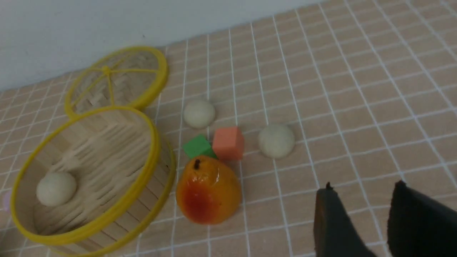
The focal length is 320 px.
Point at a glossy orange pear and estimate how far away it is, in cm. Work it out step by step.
Location: (208, 187)
Edges: (179, 179), (239, 205)
Size in pixels = sqrt((239 - 179)^2 + (205 - 179)^2) = 65 px
Physical size ≈ 8.0 cm
Depth = focal length * physical size / size in pixels = 320 * 8.0 / 65 = 39.4 cm
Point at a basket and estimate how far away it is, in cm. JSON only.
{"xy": [107, 147], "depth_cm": 53.2}
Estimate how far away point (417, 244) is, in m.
0.091
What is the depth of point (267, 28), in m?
0.660
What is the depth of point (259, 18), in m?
0.692
